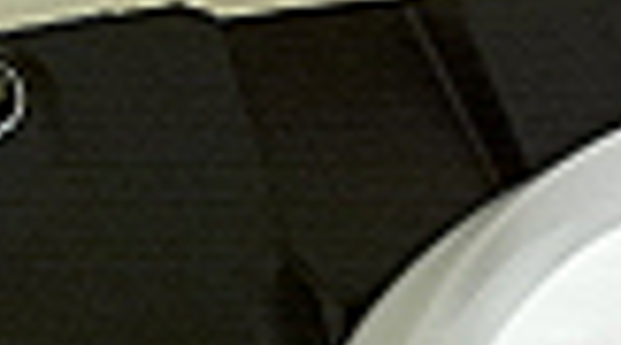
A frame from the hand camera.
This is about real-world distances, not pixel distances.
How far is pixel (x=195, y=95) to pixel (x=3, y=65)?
About 0.128 metres apart.
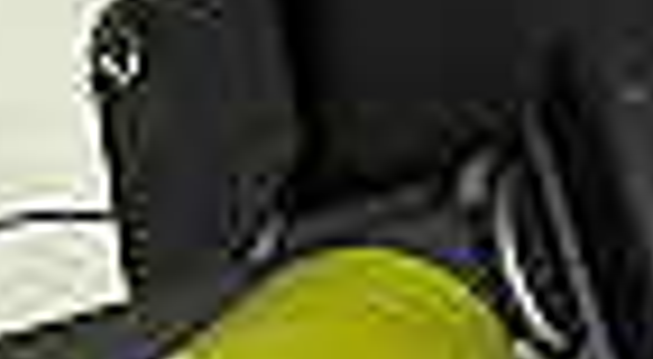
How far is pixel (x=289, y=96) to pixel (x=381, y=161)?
About 0.085 metres apart.
